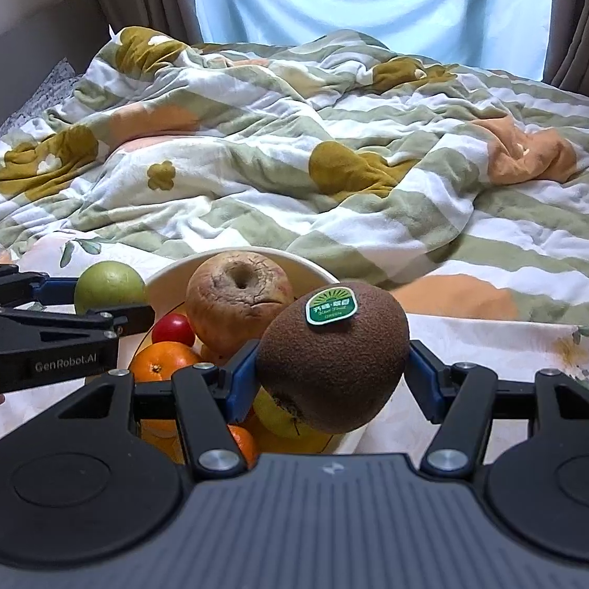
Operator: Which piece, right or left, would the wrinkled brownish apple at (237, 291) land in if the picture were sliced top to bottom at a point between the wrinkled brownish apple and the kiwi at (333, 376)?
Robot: left
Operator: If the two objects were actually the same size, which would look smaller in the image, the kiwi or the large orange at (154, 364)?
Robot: the large orange
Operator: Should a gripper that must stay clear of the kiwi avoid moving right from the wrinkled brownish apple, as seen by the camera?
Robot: yes
